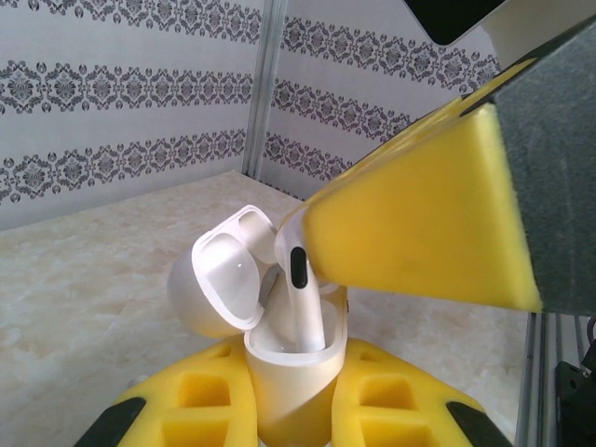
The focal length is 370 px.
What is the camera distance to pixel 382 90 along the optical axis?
75.4 cm

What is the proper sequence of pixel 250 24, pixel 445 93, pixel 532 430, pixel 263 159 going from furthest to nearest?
pixel 263 159 → pixel 250 24 → pixel 445 93 → pixel 532 430

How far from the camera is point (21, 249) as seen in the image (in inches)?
20.33

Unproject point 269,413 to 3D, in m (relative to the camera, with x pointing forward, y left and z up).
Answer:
(0.072, 0.004, -0.037)

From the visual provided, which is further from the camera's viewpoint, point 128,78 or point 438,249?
point 128,78

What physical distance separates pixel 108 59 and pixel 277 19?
1.319 ft

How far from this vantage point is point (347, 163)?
84.7cm

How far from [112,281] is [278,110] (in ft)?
1.93

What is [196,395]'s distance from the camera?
71 millimetres

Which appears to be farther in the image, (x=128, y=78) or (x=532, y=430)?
(x=128, y=78)

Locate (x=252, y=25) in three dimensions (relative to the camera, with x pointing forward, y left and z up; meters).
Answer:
(0.808, 0.086, 0.446)

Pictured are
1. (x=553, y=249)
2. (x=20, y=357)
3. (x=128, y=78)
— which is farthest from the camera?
(x=128, y=78)

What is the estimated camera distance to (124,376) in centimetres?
37.3

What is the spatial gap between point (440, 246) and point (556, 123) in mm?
26

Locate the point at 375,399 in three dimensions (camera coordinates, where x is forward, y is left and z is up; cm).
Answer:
(7.1, -1.6, -3.4)

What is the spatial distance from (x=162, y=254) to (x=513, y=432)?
512 mm

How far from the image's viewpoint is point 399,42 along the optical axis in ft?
2.32

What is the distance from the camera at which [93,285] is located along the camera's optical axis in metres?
0.48

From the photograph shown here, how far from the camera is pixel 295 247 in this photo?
0.07 m

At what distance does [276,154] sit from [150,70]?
1.237ft

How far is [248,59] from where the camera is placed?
840mm

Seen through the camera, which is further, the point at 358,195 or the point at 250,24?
the point at 250,24
